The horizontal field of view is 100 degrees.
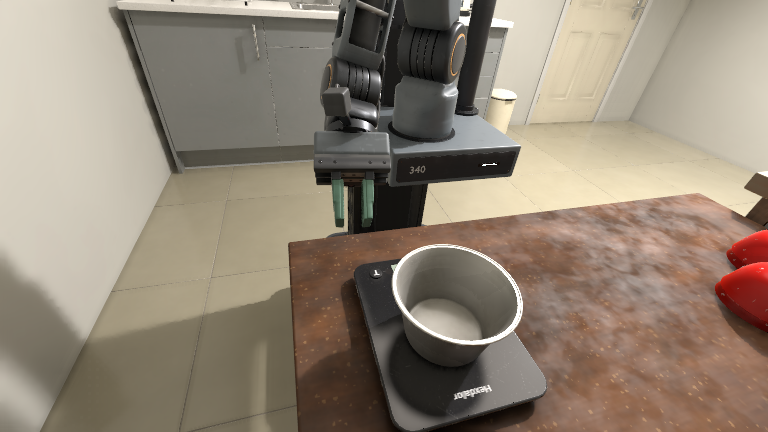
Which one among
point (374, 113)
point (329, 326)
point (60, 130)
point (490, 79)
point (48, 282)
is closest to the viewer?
point (329, 326)

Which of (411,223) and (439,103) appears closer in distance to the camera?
(439,103)

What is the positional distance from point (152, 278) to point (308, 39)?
4.681ft

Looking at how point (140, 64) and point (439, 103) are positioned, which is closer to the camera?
point (439, 103)

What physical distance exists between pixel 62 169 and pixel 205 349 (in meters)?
0.774

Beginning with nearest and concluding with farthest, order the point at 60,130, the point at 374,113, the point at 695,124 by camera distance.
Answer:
1. the point at 374,113
2. the point at 60,130
3. the point at 695,124

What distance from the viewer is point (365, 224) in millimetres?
409

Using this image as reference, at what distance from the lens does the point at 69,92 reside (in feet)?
3.822

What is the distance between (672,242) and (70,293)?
163.4 cm

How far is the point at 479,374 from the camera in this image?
338 millimetres

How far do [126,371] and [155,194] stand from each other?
3.468 ft

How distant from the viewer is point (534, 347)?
0.388 metres

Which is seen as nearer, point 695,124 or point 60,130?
point 60,130

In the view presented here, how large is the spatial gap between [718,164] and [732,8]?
126.9cm

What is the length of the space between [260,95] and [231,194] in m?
0.604

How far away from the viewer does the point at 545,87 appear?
304.1 cm

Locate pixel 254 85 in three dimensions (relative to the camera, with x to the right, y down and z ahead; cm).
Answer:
(-74.4, -74.9, 185.6)

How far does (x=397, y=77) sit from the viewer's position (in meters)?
0.845

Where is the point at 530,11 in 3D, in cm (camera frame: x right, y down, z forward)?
(117.6, -164.2, 259.5)

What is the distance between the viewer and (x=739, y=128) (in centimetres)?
268.3

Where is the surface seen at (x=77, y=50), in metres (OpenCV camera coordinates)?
(-1.173, -0.633, 1.237)

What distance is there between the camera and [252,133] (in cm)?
200.9

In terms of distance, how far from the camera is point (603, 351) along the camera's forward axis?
390mm
